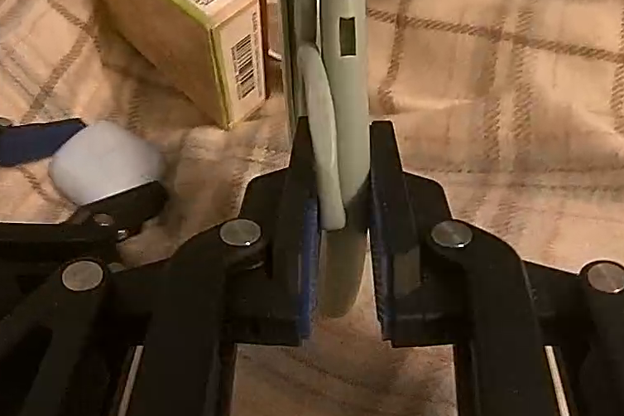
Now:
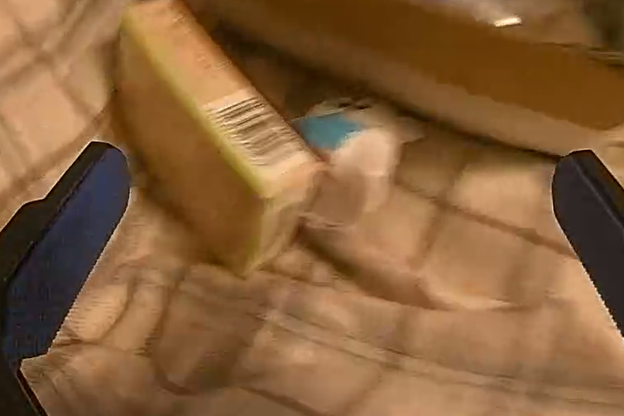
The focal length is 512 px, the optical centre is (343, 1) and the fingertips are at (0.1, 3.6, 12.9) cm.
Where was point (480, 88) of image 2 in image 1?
out of view
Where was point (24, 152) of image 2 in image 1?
[33, 74]
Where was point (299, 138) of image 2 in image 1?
out of view
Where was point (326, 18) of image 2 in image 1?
out of view
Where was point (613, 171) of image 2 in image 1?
out of view
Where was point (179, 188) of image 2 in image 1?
[168, 67]
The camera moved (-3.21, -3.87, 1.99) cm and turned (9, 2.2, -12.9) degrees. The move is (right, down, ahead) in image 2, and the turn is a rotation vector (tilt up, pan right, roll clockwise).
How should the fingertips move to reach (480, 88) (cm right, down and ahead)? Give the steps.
In image 1: out of view, so can't triangulate
Depth ≈ 19.5 cm
Right of the camera ≈ 5.4 cm
Down from the camera ≈ 3.4 cm
From the fingertips = (right, down, depth) - fingertips = (5.4, 3.4, 19.5) - (0.1, 3.6, 12.9) = (5.3, -0.2, 6.6) cm
Between the fingers? no
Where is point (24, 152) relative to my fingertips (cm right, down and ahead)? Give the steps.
In image 1: (33, 74)
Lens distortion: too large to triangulate
Depth ≈ 18.8 cm
Right of the camera ≈ -14.2 cm
Down from the camera ≈ 6.7 cm
From the fingertips = (right, down, depth) - fingertips = (-14.2, 6.7, 18.8) - (0.1, 3.6, 12.9) = (-14.3, 3.1, 5.9) cm
Between the fingers? no
